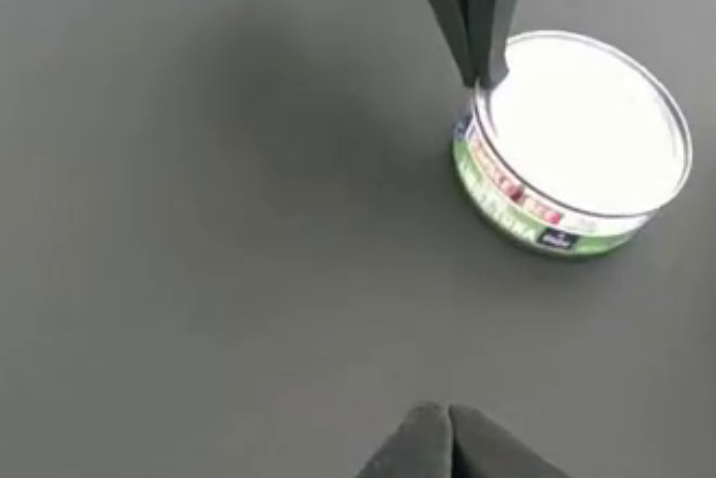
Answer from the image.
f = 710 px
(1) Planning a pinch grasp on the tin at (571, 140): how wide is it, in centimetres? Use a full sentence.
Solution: A gripper closing on the tin at (571, 140) needs an opening of about 7.2 cm.
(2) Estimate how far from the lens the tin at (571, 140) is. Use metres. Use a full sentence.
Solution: The camera sees the tin at (571, 140) at a depth of 0.247 m.
